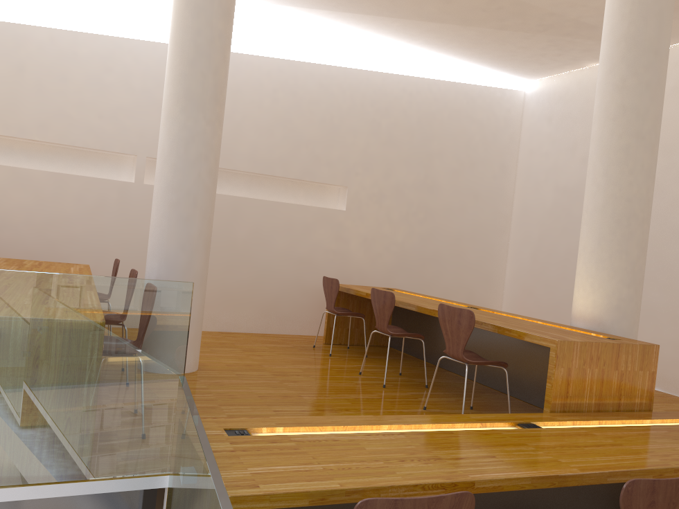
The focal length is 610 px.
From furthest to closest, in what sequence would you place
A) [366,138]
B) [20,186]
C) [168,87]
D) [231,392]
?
[366,138], [20,186], [168,87], [231,392]

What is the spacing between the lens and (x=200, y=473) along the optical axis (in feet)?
5.38

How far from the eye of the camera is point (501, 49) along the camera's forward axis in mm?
6410

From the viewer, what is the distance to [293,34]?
6481 millimetres

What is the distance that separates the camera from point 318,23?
6.27m

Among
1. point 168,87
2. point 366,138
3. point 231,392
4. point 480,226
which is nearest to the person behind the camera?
point 231,392

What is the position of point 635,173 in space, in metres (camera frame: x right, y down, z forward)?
(1.92, -0.53, 3.98)

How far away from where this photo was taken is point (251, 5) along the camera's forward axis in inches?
235

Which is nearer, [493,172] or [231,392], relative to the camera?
[231,392]

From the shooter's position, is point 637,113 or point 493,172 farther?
point 493,172

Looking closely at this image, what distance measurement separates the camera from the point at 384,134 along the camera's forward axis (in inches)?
269

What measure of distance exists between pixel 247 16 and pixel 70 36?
1727 mm

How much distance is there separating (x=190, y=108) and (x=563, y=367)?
2842 mm

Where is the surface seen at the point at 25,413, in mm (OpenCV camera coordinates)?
(-1121, 567, 2197)

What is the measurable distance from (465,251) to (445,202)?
25.5 inches

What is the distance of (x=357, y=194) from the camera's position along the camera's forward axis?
6738mm

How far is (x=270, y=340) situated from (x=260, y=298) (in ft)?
1.77

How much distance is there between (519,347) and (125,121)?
4.05 meters

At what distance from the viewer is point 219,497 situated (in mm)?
1354

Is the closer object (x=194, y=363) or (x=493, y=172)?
(x=194, y=363)

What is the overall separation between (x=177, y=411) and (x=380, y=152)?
4.90 m

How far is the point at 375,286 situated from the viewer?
6877 millimetres

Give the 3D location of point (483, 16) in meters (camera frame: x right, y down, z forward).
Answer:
(1.31, -2.16, 5.59)
